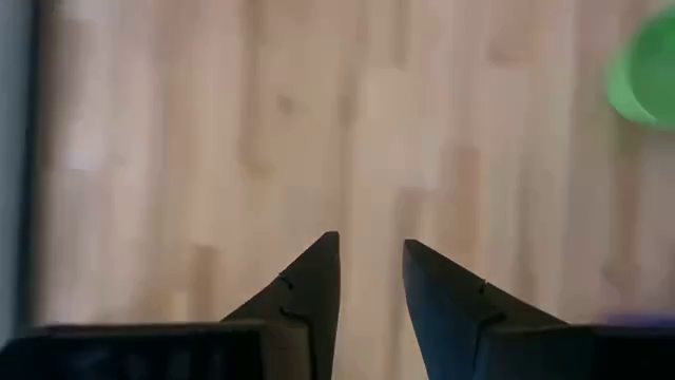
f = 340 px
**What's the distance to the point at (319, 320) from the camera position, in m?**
0.075 m

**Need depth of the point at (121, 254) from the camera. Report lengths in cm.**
39.0 cm

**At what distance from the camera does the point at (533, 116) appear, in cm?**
36.3 cm

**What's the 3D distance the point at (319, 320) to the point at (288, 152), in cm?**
31.6 cm

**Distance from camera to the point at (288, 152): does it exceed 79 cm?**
no

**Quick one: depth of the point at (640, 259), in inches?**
14.1 in

